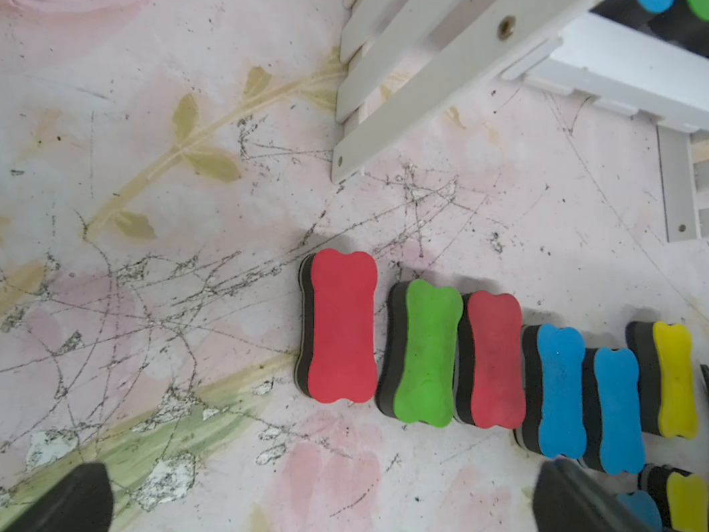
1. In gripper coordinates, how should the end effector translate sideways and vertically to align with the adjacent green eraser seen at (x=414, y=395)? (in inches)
Right 1.9 inches, then down 3.5 inches
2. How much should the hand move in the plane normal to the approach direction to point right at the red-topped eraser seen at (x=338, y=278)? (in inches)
Right 0.3 inches, then down 1.4 inches
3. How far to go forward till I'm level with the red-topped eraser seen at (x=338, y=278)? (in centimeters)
13.4 centimeters
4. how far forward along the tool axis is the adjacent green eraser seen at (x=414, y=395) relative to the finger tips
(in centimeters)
11.2 centimeters
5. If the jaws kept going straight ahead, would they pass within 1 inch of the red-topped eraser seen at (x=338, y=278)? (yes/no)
No
